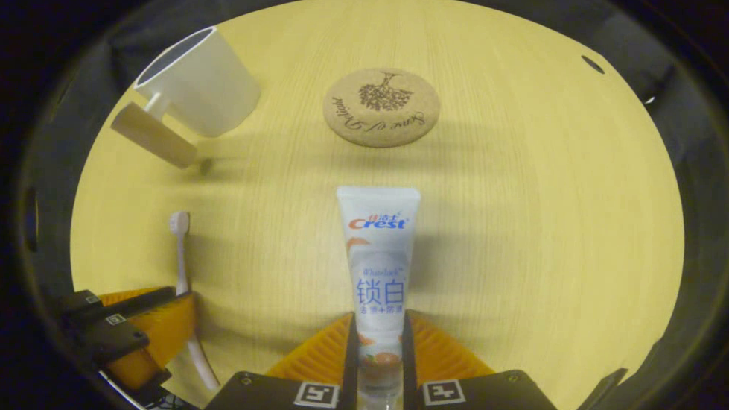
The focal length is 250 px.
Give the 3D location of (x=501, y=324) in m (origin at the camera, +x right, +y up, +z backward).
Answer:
(0.092, -0.086, -0.125)

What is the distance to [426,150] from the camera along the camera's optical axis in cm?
16.3

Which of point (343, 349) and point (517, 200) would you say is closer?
point (343, 349)

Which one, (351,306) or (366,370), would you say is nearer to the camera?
(366,370)

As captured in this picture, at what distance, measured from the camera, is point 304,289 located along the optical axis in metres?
0.144

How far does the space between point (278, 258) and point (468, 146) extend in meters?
0.158

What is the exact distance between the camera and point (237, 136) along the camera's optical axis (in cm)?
18.3

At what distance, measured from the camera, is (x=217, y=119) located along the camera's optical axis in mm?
167

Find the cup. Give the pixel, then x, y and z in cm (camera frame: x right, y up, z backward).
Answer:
(203, 87), at (-11.5, 10.3, -13.0)

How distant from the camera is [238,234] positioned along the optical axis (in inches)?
6.23

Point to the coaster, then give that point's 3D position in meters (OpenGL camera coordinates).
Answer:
[380,107], at (0.012, 0.085, -0.174)

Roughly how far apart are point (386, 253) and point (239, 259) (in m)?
0.107

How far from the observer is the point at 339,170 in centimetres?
16.4

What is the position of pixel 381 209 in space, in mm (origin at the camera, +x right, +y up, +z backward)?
(8, -2, -117)

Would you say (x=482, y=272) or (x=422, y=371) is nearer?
(x=422, y=371)

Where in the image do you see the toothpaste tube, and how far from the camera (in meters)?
(378, 262), 0.114 meters

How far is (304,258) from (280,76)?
19.7cm

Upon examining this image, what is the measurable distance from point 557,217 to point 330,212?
16.5cm

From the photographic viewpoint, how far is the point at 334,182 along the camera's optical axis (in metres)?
0.162

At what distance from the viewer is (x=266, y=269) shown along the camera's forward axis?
5.88 inches
